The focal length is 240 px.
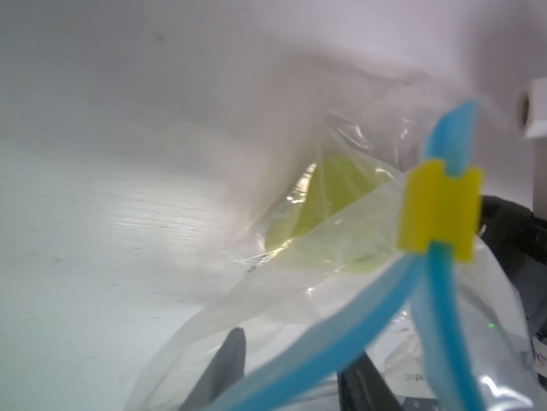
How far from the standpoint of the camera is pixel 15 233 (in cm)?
13.1

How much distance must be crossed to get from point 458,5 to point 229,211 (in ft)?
0.686

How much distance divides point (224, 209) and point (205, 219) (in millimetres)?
13

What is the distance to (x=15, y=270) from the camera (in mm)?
137

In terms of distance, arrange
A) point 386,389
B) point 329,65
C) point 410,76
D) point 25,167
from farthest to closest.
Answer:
1. point 410,76
2. point 329,65
3. point 25,167
4. point 386,389

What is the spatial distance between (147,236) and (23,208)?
5.5cm

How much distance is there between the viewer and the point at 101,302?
159 millimetres

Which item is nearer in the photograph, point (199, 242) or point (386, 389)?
point (386, 389)

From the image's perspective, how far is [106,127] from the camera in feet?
0.412

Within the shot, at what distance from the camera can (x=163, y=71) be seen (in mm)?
124

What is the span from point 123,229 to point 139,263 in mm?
23

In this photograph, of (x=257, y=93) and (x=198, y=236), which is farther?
(x=198, y=236)

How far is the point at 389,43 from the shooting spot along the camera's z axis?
153 mm

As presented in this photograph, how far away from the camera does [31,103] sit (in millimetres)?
114

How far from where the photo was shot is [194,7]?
0.388ft

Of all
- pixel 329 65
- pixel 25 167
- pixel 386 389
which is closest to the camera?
pixel 386 389

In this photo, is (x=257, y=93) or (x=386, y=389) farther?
(x=257, y=93)

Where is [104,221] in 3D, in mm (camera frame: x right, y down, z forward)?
(-92, 8, 141)

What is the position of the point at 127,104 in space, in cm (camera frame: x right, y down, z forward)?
(-7.1, -4.7, 12.5)

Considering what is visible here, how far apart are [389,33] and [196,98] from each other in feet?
0.422

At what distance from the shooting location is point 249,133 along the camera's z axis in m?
0.147

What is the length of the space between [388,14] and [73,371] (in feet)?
0.972

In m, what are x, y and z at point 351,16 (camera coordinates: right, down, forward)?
(0.047, -0.106, 0.140)
